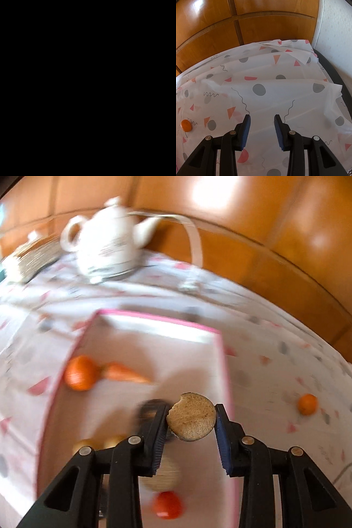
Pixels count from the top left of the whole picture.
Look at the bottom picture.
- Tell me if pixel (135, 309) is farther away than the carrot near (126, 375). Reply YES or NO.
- YES
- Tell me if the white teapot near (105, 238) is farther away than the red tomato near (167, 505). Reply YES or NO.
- YES
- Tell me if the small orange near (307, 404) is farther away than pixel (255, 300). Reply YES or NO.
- NO
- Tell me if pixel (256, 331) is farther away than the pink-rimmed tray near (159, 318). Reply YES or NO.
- YES
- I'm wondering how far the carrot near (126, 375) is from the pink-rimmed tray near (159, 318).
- 9.8 cm
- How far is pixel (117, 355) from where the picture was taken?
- 21.3 cm
